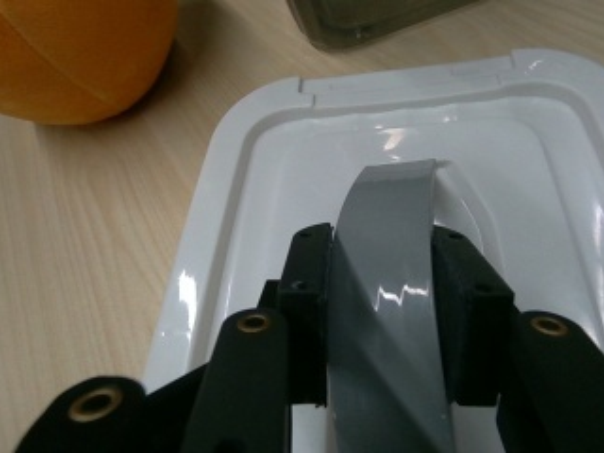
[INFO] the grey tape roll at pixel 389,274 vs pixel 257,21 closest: the grey tape roll at pixel 389,274
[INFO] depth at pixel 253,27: 24.6 cm
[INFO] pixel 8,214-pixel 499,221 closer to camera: pixel 499,221
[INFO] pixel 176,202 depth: 19.0 cm
